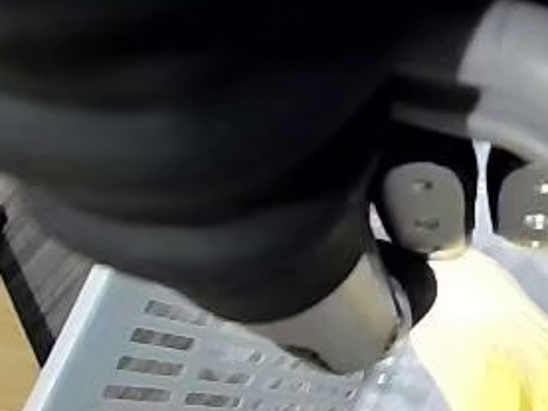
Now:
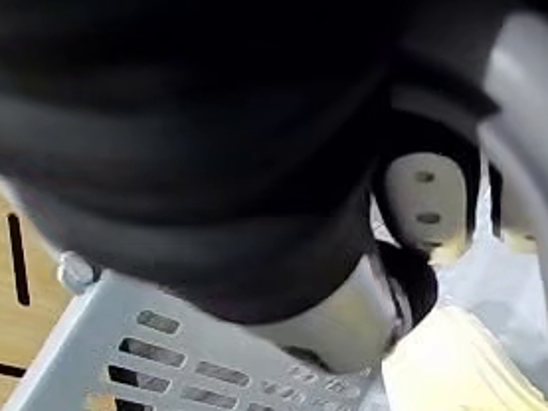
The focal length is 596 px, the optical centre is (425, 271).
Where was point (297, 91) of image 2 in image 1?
on the gripper
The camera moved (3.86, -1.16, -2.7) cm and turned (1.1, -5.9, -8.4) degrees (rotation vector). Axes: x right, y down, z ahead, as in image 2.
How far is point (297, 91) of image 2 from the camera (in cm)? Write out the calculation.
Match in image 1: it moves with the camera, so can't triangulate
Estimated depth ~ 6.0 cm
